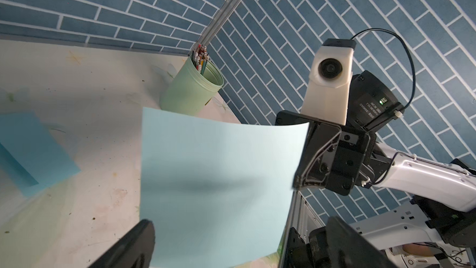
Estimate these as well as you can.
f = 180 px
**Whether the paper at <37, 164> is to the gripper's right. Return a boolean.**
false

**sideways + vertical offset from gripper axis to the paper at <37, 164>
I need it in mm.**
left 295 millimeters and down 85 millimeters

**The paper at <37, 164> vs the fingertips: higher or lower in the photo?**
higher

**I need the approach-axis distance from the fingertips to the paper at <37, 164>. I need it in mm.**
143 millimeters

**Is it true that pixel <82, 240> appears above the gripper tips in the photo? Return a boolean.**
false

